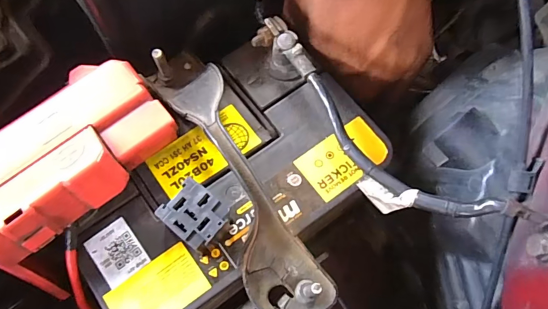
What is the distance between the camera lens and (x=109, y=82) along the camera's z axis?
0.671ft

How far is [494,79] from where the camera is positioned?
0.832ft

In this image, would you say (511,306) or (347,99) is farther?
(347,99)

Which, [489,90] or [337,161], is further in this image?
[489,90]

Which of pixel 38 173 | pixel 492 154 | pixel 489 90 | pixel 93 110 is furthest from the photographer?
pixel 489 90

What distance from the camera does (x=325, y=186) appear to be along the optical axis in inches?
8.65

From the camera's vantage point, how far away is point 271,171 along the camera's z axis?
0.728 feet

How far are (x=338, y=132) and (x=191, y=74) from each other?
0.100 meters

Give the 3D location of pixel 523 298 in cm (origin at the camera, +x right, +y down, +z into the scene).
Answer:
(11.2, 6.6, 17.9)

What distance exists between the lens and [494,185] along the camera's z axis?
217 mm

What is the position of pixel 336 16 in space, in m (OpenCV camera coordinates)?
(0.035, -0.080, 0.234)

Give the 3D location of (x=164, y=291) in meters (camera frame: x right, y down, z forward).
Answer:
(-0.060, 0.073, 0.194)

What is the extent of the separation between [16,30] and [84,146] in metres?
0.105

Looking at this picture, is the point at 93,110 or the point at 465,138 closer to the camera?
the point at 93,110

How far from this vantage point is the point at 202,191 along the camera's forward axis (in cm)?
18.9

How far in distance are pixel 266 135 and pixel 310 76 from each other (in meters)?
0.042

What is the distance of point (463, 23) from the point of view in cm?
39.8

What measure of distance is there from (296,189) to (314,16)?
4.25 inches

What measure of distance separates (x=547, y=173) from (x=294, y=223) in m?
0.119

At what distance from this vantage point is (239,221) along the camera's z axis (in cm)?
20.9

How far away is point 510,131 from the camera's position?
224 millimetres

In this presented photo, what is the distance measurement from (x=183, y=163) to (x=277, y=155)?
0.183 feet

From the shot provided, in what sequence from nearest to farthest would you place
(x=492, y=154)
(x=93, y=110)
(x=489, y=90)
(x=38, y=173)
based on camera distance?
(x=38, y=173), (x=93, y=110), (x=492, y=154), (x=489, y=90)
